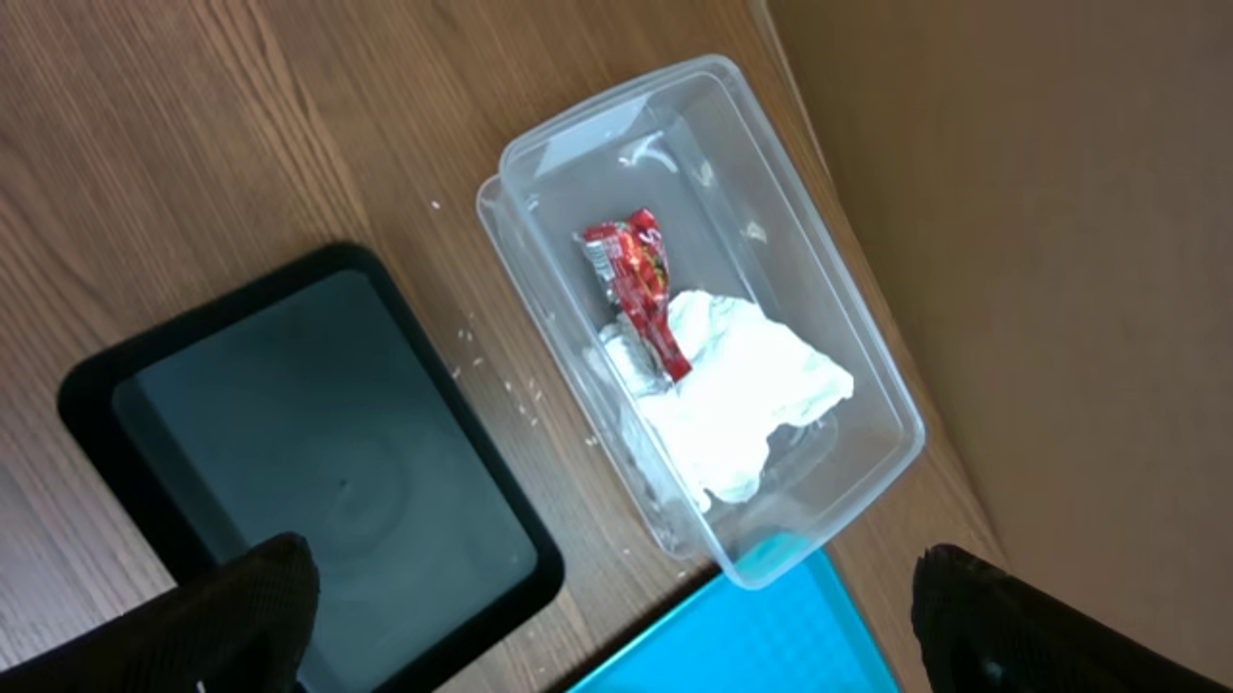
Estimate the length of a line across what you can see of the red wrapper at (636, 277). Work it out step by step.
Actual size: about 12.6 cm
Opposite edges: (616, 222), (673, 379)
Size in the image = sqrt((673 - 616)^2 + (379 - 222)^2) = 167 px
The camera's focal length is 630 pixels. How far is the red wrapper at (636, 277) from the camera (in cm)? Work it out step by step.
Depth = focal length * actual size / size in the image = 630 * 12.6 / 167 = 47.5 cm
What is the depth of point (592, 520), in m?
0.47
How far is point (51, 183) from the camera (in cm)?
37.1
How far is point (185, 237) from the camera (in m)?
0.39
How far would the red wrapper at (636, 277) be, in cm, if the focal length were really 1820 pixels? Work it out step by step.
Depth = focal length * actual size / size in the image = 1820 * 12.6 / 167 = 137.3 cm
